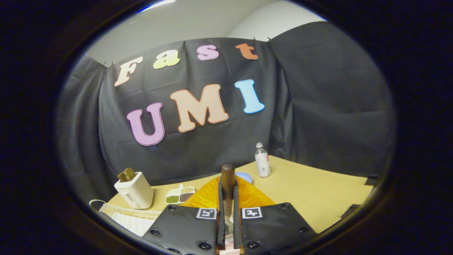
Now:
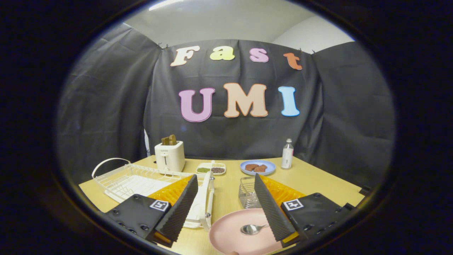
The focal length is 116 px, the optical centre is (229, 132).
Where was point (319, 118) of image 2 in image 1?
[288, 106]
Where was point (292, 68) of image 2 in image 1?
[247, 59]
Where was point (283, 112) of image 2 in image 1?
[245, 109]
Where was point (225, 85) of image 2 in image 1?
[172, 95]
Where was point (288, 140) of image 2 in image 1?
[258, 145]
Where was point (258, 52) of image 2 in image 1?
[206, 49]
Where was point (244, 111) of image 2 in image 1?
[200, 120]
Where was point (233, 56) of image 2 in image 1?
[177, 60]
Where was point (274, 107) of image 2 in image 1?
[234, 107]
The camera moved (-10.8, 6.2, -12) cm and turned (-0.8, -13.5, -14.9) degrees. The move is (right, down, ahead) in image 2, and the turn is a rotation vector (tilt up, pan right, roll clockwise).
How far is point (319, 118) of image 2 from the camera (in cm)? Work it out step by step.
Same point in image 1: (288, 106)
Lens distortion: too large to triangulate
Estimated depth ~ 93.4 cm
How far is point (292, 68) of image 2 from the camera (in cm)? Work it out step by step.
Same point in image 1: (247, 59)
Lens distortion: too large to triangulate
Estimated depth ~ 93.9 cm
